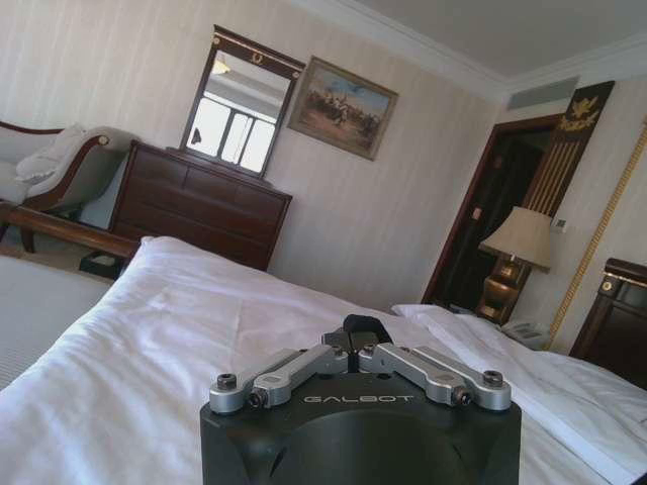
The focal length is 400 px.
Question: Distance of the spot at <458, 59> from the lens? Round it.
Answer: About 3.4 m

Question: Which has the larger distance to the camera, the spot at <147, 55> or the spot at <113, 448>?
Answer: The spot at <147, 55>

Question: Distance of the spot at <84, 153> from the lens? Round it.
Answer: About 2.4 m

Question: I'm wondering how far the spot at <84, 153> is from the spot at <592, 422>. Round it.
Answer: About 2.8 m

Question: Nearer to camera: the spot at <97, 172>, or the spot at <137, 289>?
Answer: The spot at <137, 289>

